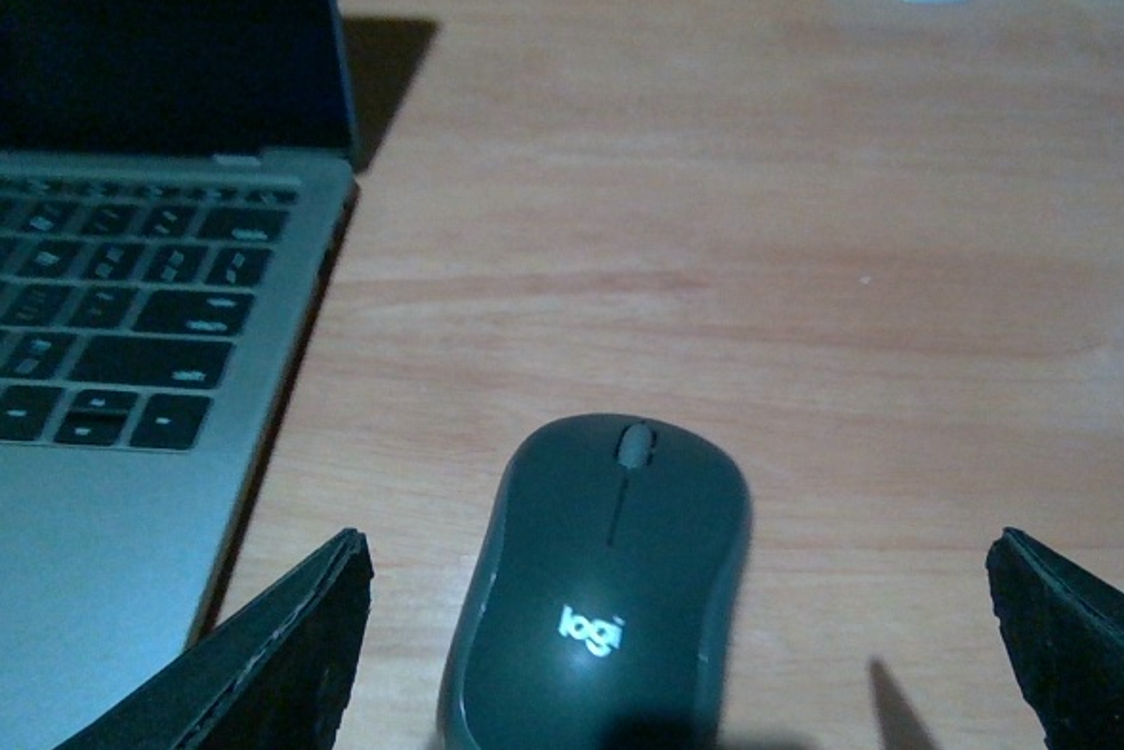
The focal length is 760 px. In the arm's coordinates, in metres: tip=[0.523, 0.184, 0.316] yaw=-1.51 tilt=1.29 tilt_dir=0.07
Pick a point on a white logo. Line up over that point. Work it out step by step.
White logo: pixel (590, 628)
Where the gripper would land: (653, 706)
Offset right in the image ≈ -0.011 m
Offset up in the image ≈ 0.012 m
Image right, in the arm's axes = (cos(yaw), sin(yaw)) = (cos(-1.51), sin(-1.51)) = (0.061, -0.998)
Image up, in the arm's axes = (-sin(yaw), cos(yaw)) = (0.998, 0.061)
Move = offset right × image right + offset up × image up = -0.011 × (0.061, -0.998) + 0.012 × (0.998, 0.061) = (0.011, 0.012) m
New position = tip + move = (0.523, 0.184) + (0.011, 0.012) = (0.534, 0.196) m
Length of the move = √(0.011² + 0.012²) = 0.016 m
Lined up before the move (within 0.02 m)? 0.016 < 0.02, so yes
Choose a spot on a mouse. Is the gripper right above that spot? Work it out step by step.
Mouse: pixel (602, 581)
Where the gripper would land: (653, 706)
Offset right in the image ≈ -0.010 m
Offset up in the image ≈ 0.022 m
Image right, in the arm's axes = (cos(yaw), sin(yaw)) = (cos(-1.51), sin(-1.51)) = (0.061, -0.998)
Image up, in the arm's axes = (-sin(yaw), cos(yaw)) = (0.998, 0.061)
Move = offset right × image right + offset up × image up = -0.010 × (0.061, -0.998) + 0.022 × (0.998, 0.061) = (0.021, 0.011) m
New position = tip + move = (0.523, 0.184) + (0.021, 0.011) = (0.544, 0.195) m
Length of the move = √(0.021² + 0.011²) = 0.024 m
Lined up (within 0.02 m)? 0.024 ≥ 0.02, so no
